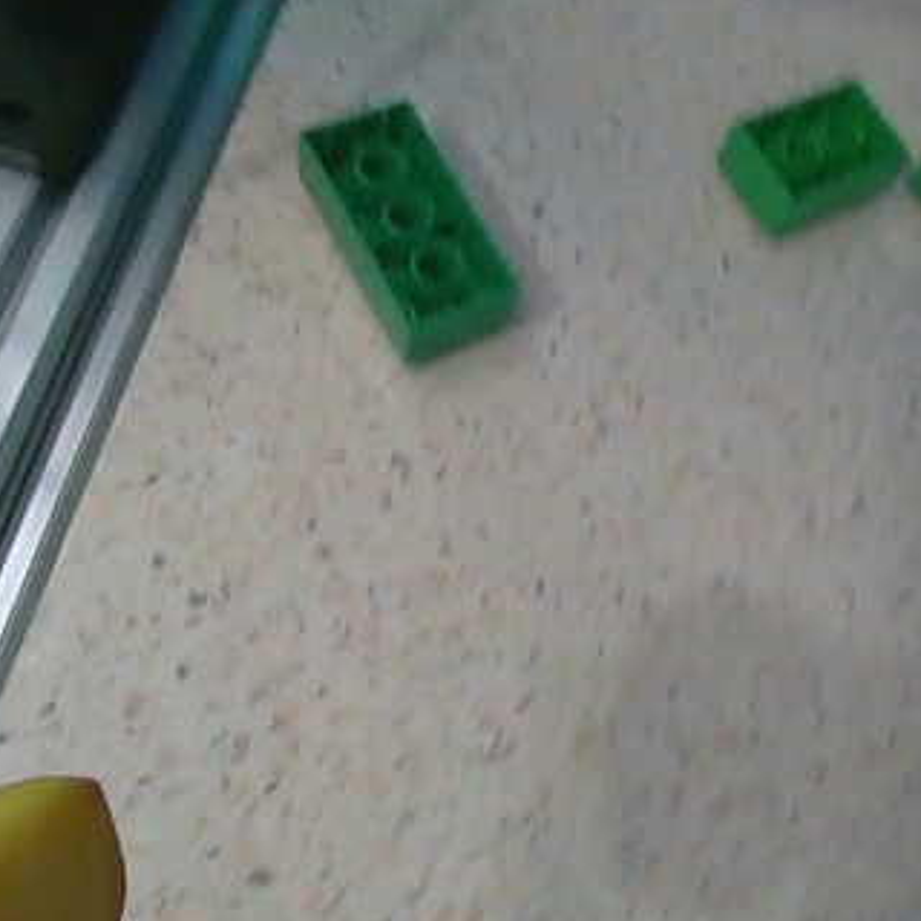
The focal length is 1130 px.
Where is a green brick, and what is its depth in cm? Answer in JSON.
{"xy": [804, 159], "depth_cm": 33.5}
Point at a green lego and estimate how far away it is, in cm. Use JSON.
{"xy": [421, 251], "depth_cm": 28.4}
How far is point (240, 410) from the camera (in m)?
0.277
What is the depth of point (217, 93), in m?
0.315
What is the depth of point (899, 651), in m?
0.296
